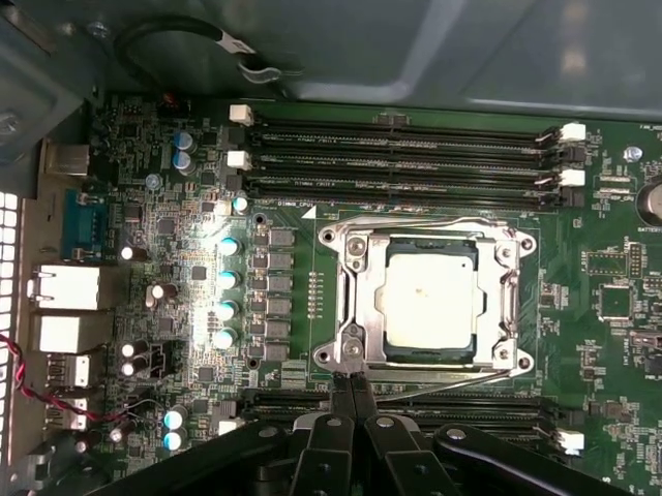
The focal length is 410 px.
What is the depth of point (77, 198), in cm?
18.4
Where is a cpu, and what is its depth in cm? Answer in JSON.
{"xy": [432, 303], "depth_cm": 18.7}
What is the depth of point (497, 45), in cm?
14.5
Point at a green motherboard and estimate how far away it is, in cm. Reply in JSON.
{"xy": [610, 248], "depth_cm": 19.9}
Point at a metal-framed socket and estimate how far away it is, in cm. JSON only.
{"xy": [507, 300], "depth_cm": 19.0}
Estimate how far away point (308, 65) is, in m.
0.17
